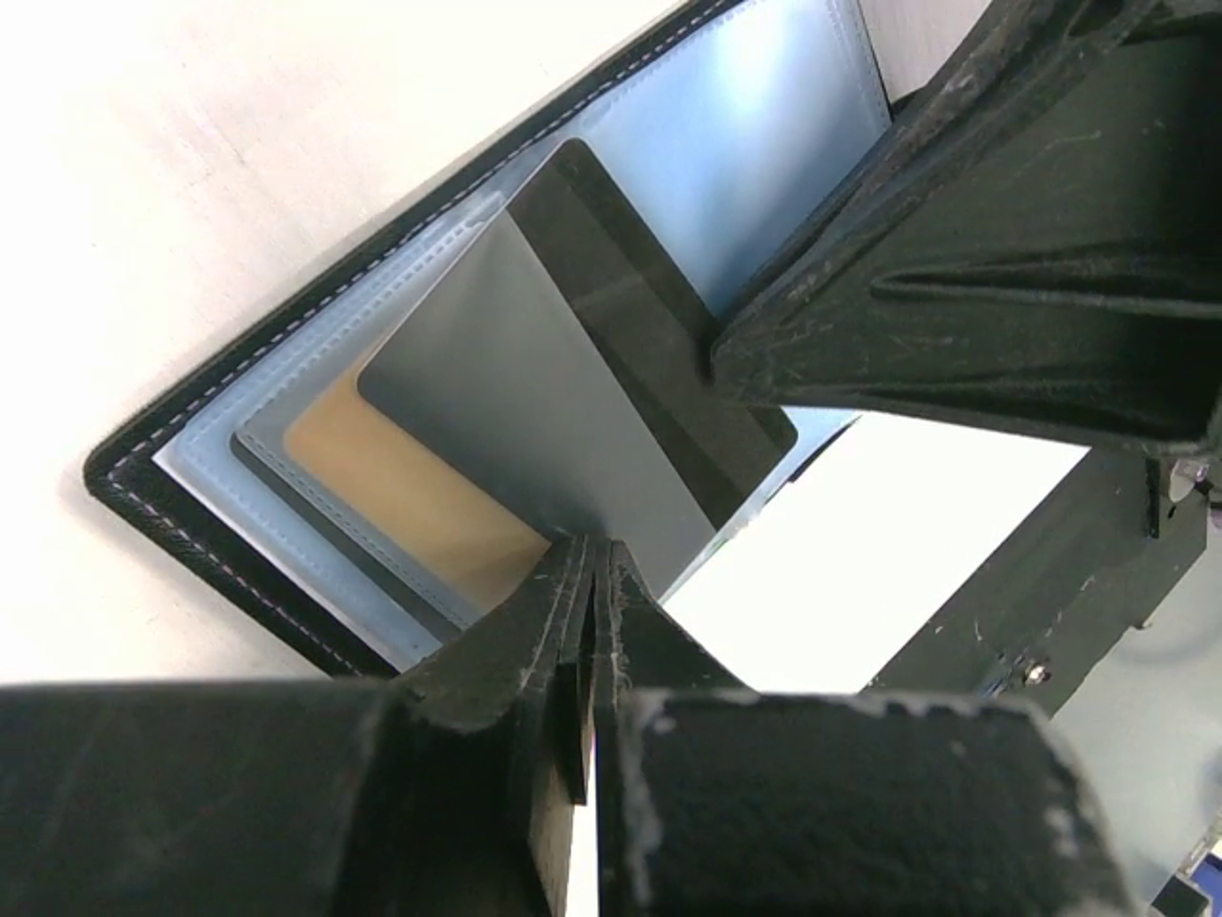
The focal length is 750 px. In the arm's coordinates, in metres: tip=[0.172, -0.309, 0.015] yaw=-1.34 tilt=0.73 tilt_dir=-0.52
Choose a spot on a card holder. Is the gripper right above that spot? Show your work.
Card holder: at (354, 629)
Spot straight below the gripper: (572, 527)
Gap right in the image ≈ -0.047 m
Gap up in the image ≈ -0.006 m
Image right, in the arm's axes = (cos(yaw), sin(yaw)) = (cos(-1.34), sin(-1.34)) = (0.229, -0.973)
Image up, in the arm's axes = (-sin(yaw), cos(yaw)) = (0.973, 0.229)
Move = gap right × image right + gap up × image up = -0.047 × (0.229, -0.973) + (-0.006) × (0.973, 0.229) = (-0.017, 0.044) m
Goal = tip + move = (0.172, -0.309) + (-0.017, 0.044) = (0.155, -0.265) m
Length of the move = √((-0.017)² + 0.044²) = 0.047 m
Lined up (within 0.02 m)? 0.047 ≥ 0.02, so no
